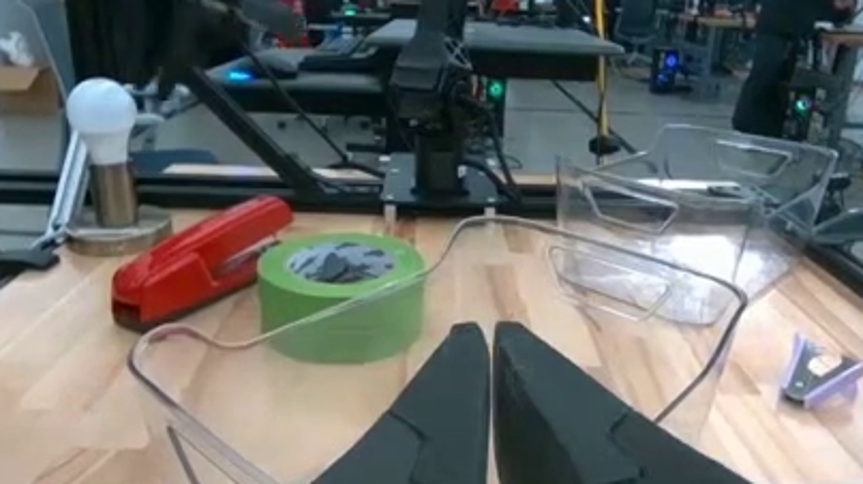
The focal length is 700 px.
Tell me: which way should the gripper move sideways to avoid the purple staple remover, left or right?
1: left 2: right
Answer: 1
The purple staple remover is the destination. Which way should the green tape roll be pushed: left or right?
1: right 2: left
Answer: 1
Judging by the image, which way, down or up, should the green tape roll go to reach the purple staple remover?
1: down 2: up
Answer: 1
